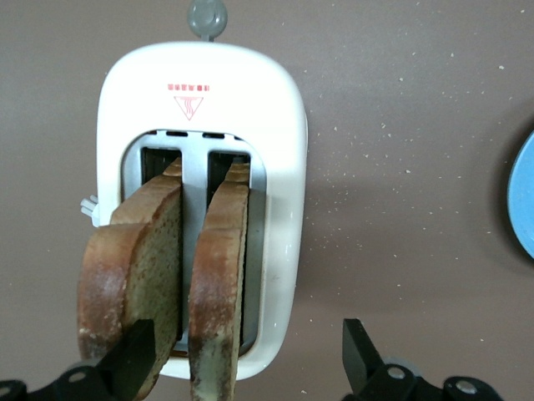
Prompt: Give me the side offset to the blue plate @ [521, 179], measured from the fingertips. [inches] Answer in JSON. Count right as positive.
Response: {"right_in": 10.2}

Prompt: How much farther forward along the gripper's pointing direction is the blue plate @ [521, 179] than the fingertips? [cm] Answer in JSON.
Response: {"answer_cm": 16.1}

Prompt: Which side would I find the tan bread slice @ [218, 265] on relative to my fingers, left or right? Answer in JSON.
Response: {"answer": "left"}

